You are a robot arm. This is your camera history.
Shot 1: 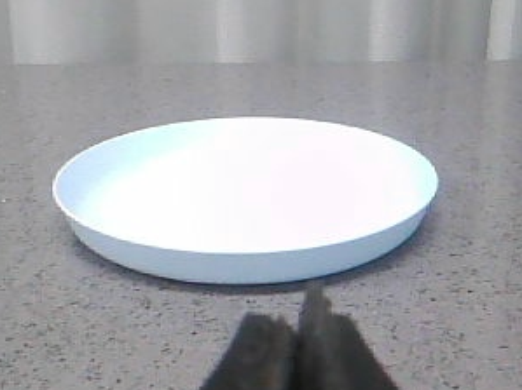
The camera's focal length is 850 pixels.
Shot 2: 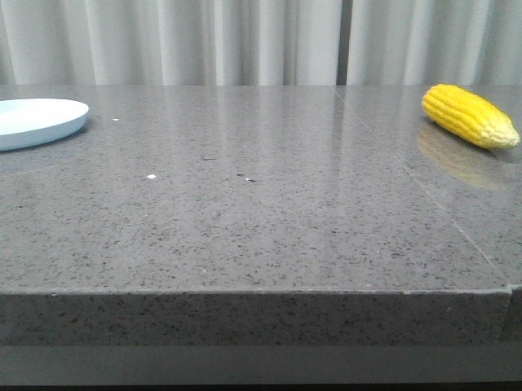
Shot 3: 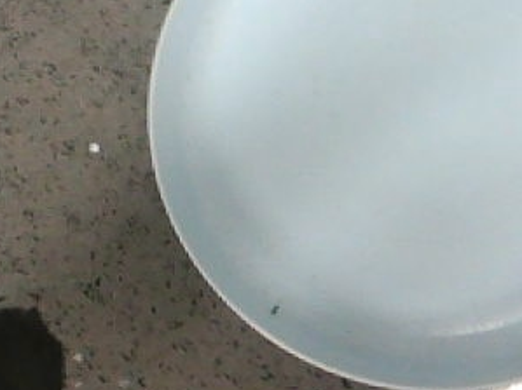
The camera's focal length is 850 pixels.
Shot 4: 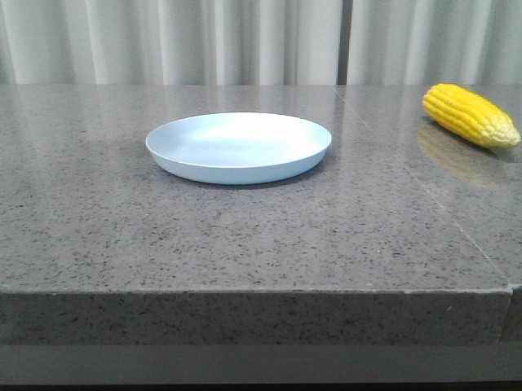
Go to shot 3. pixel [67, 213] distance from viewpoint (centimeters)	30
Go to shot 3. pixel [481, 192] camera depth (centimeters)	28
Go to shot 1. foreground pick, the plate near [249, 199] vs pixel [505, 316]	pixel [505, 316]
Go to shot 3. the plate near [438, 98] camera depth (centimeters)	29
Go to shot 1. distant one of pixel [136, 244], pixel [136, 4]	pixel [136, 4]
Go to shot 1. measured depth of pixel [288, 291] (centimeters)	35
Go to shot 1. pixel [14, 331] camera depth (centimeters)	32
